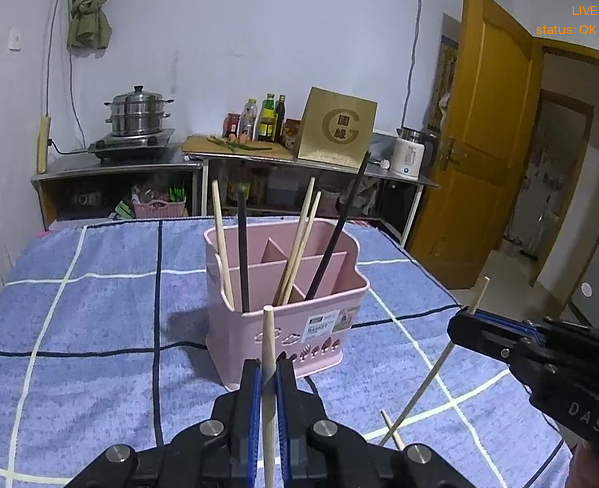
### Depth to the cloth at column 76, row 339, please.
Depth: 27.6 cm.

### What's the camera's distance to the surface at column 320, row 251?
The camera is 36.1 cm from the surface at column 320, row 251.

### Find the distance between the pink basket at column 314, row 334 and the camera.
The camera is 28.8 cm from the pink basket at column 314, row 334.

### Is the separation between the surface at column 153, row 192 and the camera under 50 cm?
No

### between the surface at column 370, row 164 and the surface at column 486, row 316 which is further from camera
My answer is the surface at column 370, row 164.

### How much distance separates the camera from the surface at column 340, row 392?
Looks like 29.8 cm.

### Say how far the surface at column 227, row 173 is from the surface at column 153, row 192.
I get 42.1 cm.

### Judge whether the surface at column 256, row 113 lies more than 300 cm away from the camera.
No

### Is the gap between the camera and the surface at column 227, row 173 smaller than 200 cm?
Yes

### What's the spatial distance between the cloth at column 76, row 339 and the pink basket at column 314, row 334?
My estimate is 28.0 cm.

